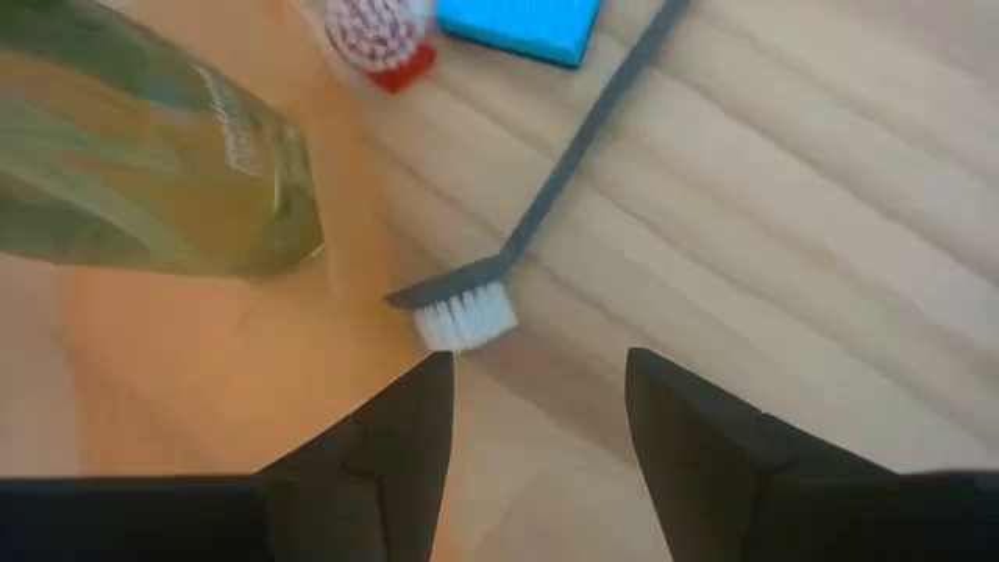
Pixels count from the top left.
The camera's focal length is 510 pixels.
Looking through the back of a transparency of this image, is the blue sponge seen at (536, 28) on the left or right of the red brush seen at (376, 28)?

left

Explaining to a person looking back at the camera: is the blue sponge seen at (536, 28) on their right or left relative to the red brush seen at (376, 28)?

left

